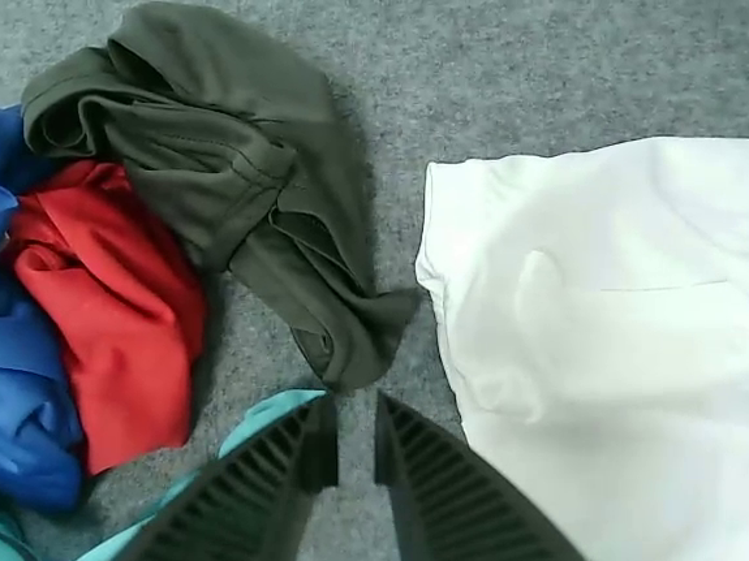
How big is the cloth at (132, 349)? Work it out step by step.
True size: about 14.5 cm
Edge pixels: (64, 170), (170, 446)
Size in the image = sqrt((170 - 64)^2 + (446 - 170)^2) = 296 px
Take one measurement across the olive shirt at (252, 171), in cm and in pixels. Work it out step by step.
True size: about 18.5 cm
Edge pixels: (98, 48), (415, 301)
Size in the image = sqrt((415 - 98)^2 + (301 - 48)^2) = 406 px
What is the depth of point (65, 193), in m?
0.264
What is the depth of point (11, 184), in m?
0.266
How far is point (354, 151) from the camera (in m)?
0.319
